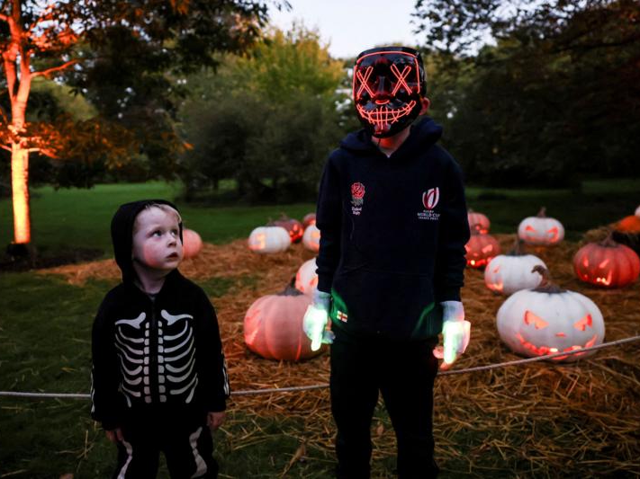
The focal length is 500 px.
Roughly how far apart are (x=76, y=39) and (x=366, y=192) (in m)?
8.68

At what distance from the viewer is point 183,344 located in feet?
7.30

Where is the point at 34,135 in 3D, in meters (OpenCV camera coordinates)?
(-4.95, -1.81, 8.57)

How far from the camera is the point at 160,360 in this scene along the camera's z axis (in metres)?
2.19

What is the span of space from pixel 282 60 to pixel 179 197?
992 cm

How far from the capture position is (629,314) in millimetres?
6095

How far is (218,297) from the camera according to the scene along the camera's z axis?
283 inches

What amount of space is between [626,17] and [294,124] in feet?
48.0

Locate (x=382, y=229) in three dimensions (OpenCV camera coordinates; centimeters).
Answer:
(28, -4, 228)

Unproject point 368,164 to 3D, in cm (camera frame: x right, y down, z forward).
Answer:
(23, -35, 235)

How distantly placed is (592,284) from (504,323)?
326cm

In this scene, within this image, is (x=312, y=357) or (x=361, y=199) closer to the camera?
(x=361, y=199)

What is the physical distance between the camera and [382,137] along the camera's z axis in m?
2.29

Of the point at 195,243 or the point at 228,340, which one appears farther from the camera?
the point at 195,243

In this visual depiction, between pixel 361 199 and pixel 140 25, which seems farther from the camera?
pixel 140 25

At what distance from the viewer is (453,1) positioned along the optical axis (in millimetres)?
12090

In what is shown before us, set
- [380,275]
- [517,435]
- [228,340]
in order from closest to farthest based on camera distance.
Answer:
[380,275] → [517,435] → [228,340]

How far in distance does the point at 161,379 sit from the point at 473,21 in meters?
12.3

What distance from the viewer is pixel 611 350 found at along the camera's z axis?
4.86 m

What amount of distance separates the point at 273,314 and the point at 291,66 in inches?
1013

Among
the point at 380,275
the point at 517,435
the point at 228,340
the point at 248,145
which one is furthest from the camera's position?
the point at 248,145

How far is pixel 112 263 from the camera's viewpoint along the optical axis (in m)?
9.51

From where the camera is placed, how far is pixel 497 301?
6749mm
